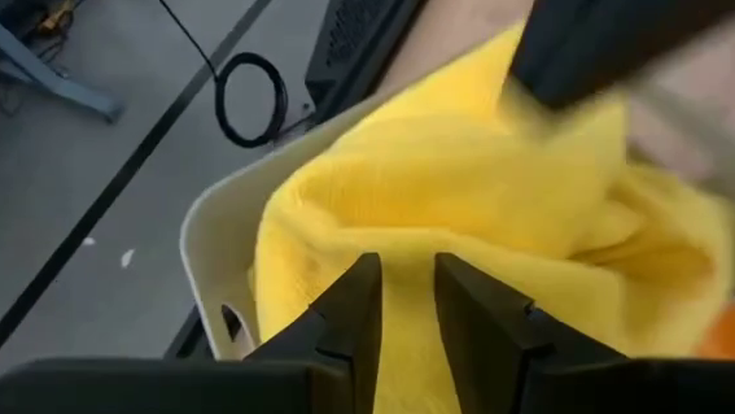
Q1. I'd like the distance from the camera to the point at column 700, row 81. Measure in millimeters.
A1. 244

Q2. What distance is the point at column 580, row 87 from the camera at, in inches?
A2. 2.7

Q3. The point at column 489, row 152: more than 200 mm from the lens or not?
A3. nope

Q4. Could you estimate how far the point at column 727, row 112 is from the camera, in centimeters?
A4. 23.2

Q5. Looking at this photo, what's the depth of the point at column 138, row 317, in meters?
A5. 1.258

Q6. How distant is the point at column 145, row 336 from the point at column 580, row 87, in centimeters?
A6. 139.7

